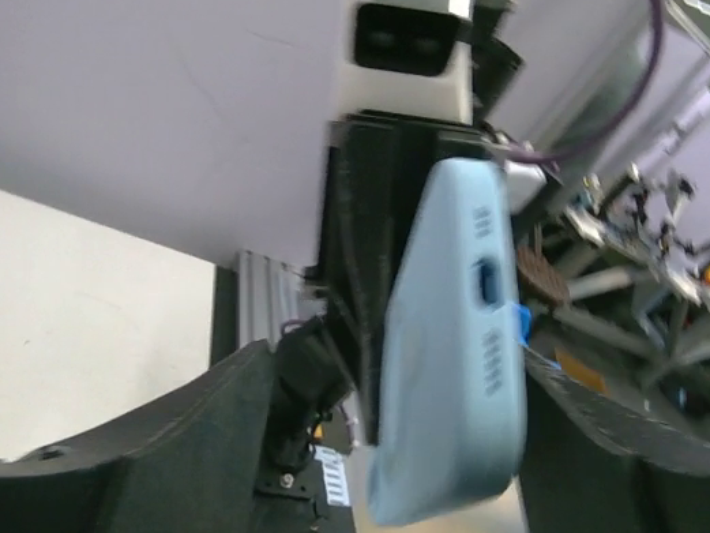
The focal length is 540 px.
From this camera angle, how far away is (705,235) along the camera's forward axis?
361.2cm

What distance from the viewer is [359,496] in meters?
0.604

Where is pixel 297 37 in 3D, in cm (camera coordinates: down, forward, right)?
(-27.8, 66.6, -6.9)

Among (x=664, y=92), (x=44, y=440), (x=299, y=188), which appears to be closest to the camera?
(x=44, y=440)

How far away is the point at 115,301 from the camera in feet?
2.068

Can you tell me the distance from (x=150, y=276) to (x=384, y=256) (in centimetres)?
55.4

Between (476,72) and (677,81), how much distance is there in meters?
3.840

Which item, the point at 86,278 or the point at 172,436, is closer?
the point at 172,436

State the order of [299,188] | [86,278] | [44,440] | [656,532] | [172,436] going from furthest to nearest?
[299,188]
[86,278]
[44,440]
[172,436]
[656,532]

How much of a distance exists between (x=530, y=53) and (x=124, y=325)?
2.161 ft

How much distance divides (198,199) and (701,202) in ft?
12.750

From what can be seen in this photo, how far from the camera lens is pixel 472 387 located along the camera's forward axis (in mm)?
99

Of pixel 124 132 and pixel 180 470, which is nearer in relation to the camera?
pixel 180 470

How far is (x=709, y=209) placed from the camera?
3.584 metres

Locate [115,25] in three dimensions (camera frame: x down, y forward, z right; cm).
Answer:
(-27.2, 63.1, -27.0)

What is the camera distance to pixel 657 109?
343.3 cm

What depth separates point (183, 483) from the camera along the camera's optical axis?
8.5 centimetres

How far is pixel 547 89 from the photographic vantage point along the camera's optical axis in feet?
2.678

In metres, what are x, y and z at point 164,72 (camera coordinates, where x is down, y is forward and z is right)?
(-0.233, 0.670, -0.229)

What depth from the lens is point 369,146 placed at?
216mm

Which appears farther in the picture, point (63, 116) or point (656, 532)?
point (63, 116)

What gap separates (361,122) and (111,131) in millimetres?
585

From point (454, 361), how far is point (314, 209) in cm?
72.8
